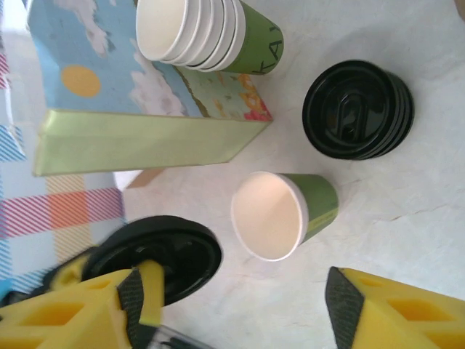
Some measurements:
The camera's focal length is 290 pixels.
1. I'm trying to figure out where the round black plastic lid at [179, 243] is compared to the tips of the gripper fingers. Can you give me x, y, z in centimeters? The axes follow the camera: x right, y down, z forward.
(-3.3, 0.8, 8.8)
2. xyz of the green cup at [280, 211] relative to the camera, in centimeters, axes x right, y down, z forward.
(5.0, 3.5, 27.8)
